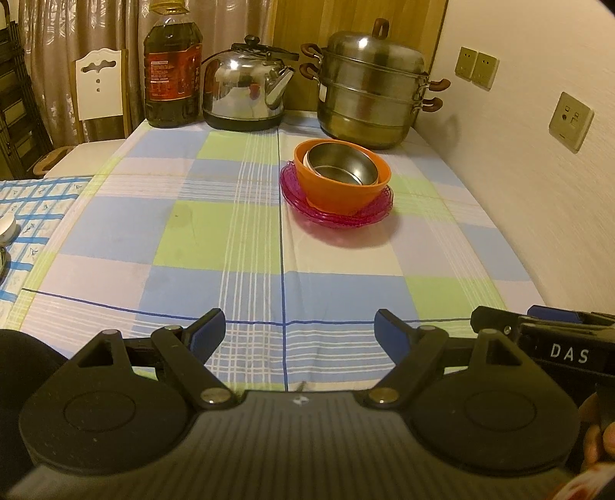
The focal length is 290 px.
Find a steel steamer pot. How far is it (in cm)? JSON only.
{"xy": [372, 82], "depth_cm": 56.3}
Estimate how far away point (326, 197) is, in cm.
39.7
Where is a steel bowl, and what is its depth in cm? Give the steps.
Position in the image: (338, 162)
Edge pixels: (306, 153), (377, 172)
Size in the image = sqrt((377 - 306)**2 + (172 - 153)**2) = 73 px
True size ~ 11.6 cm
Depth = focal length * true size / size in the image = 290 * 11.6 / 73 = 46.1 cm
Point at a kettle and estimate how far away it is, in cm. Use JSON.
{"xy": [246, 79], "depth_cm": 60.8}
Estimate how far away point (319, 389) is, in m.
0.27
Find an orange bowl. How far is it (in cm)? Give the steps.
Position in the image: (327, 195)
Edge pixels: (295, 169), (385, 185)
Size in the image = sqrt((385 - 295)**2 + (185 - 169)**2) = 91 px
True size ~ 12.8 cm
Depth = focal length * true size / size in the image = 290 * 12.8 / 91 = 40.8 cm
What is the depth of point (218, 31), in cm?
129.7
